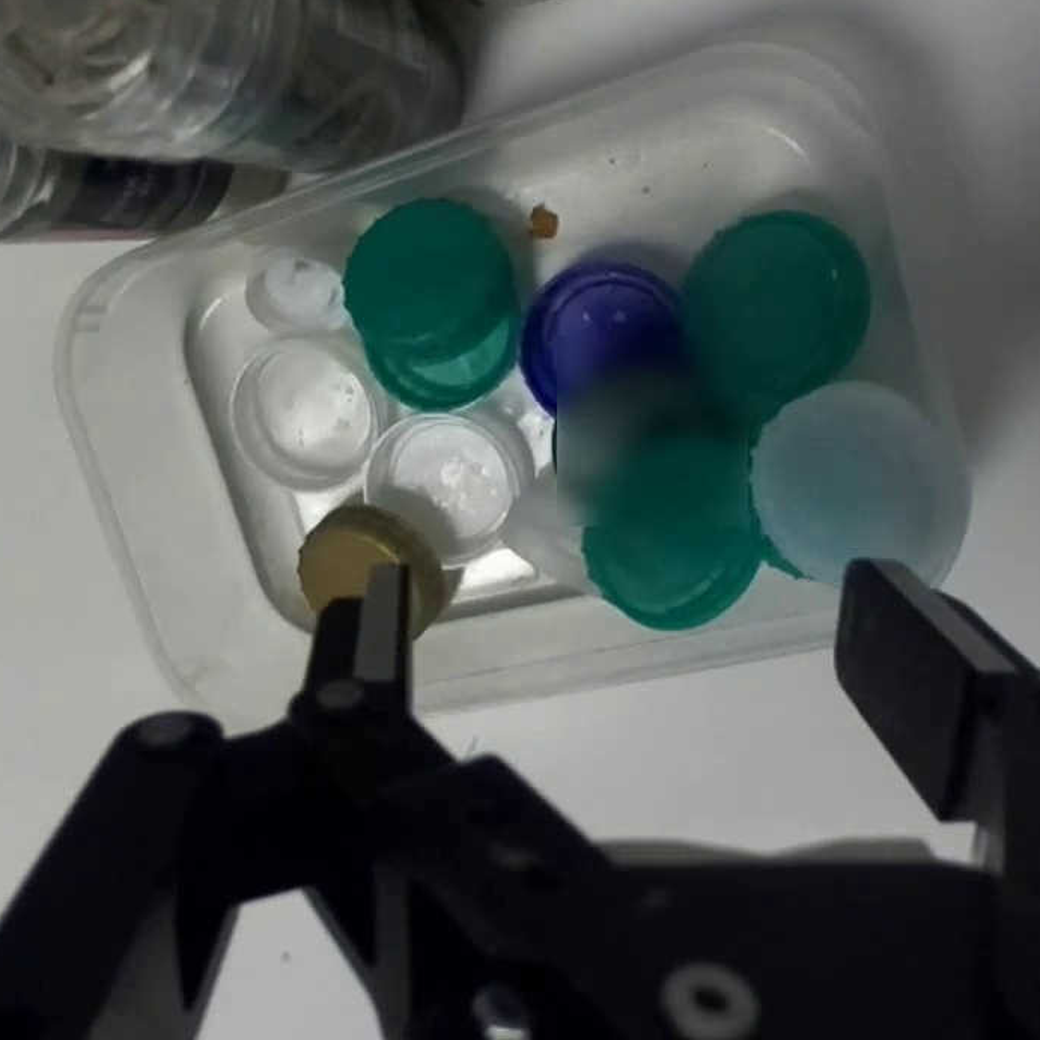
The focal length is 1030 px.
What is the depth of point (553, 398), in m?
0.240
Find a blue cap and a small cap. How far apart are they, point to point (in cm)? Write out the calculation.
Blue cap: pixel (605, 327), depth ≈ 23.3 cm
Small cap: pixel (780, 277), depth ≈ 21.9 cm
Offset across the image ≈ 3.6 cm
Depth offset = 23.3 - 21.9 = 1.4 cm
Total distance = √(offset across the image² + depth offset²) = √(3.6² + 1.4²) = 3.9 cm
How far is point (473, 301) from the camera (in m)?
0.232
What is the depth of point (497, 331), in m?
0.240
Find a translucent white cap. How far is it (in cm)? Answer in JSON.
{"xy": [860, 477], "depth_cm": 19.3}
